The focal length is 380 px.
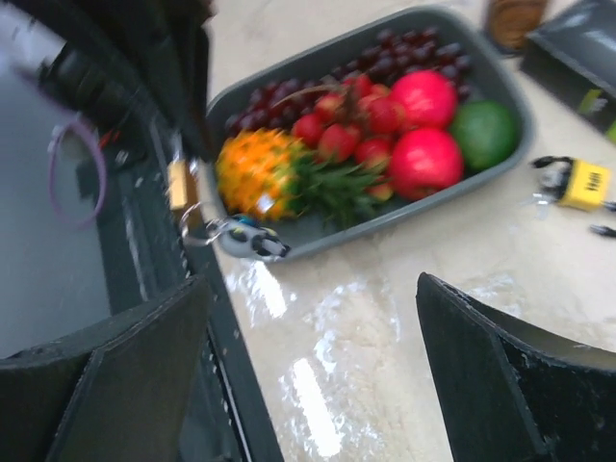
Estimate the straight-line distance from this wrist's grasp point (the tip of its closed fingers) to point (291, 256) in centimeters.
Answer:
23.9

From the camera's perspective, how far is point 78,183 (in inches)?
22.19

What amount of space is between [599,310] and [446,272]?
147 mm

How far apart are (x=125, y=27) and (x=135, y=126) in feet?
1.513

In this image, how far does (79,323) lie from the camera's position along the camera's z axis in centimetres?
47.8

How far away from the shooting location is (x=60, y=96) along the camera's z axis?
1.623ft

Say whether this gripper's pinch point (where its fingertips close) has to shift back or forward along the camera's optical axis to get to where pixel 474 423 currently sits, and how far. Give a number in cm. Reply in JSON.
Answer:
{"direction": "back", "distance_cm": 5.5}

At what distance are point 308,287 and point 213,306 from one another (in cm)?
12.1

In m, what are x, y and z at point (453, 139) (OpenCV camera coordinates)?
(0.150, -0.106, 0.409)

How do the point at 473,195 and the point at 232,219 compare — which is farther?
the point at 473,195

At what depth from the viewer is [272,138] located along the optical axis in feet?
1.341

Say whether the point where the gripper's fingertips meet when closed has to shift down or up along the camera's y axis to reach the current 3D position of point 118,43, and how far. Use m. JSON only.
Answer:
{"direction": "up", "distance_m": 0.107}

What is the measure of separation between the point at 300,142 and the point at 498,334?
377 millimetres

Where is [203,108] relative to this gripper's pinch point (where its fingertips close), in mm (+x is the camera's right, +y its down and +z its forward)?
(-67, -97, 82)

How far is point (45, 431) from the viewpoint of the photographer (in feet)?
0.203

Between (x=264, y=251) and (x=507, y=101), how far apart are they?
0.345m

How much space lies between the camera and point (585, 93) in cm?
41.0

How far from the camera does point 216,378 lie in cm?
42.1

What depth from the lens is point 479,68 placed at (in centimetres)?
44.2

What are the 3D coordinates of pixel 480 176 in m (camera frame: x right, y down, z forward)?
(0.163, -0.060, 0.373)

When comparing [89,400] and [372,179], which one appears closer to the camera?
[89,400]

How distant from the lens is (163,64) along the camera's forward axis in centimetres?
18.2

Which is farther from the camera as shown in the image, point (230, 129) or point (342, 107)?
point (230, 129)

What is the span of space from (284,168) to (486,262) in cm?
23.7

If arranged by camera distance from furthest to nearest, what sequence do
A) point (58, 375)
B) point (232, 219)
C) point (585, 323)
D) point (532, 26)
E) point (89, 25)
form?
point (532, 26) > point (585, 323) > point (232, 219) > point (89, 25) > point (58, 375)

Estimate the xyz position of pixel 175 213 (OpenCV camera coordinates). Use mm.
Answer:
(-73, -12, 198)

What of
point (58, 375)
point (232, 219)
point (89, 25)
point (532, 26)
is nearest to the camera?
point (58, 375)
